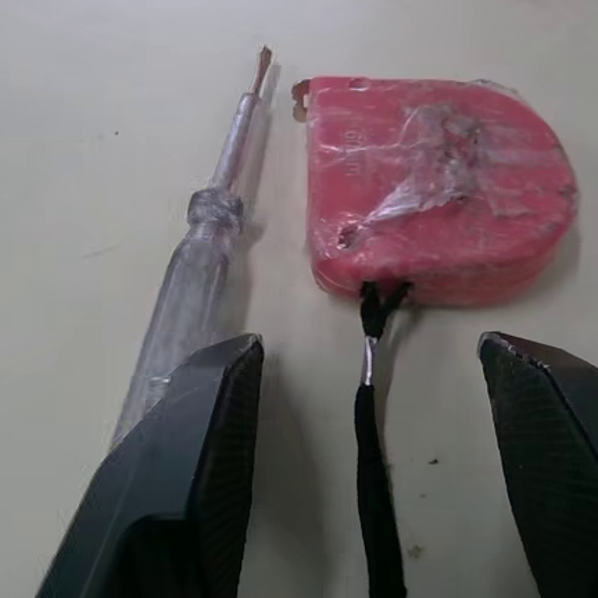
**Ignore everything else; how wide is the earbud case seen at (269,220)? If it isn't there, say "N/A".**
N/A

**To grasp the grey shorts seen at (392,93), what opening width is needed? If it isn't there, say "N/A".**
N/A

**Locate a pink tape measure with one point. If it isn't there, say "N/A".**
(441,200)

